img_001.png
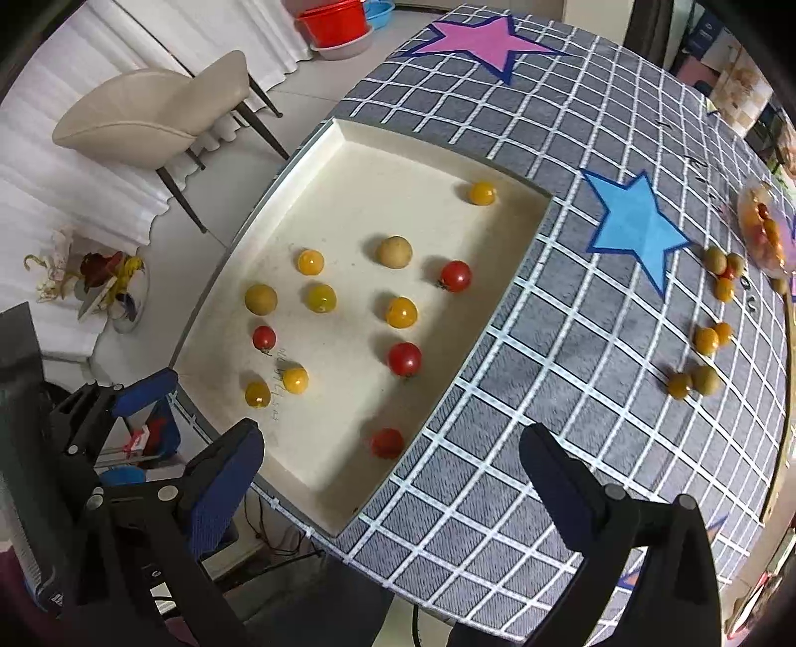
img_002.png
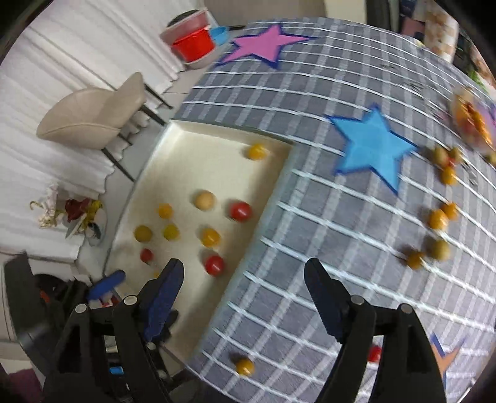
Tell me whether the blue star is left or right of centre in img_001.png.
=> right
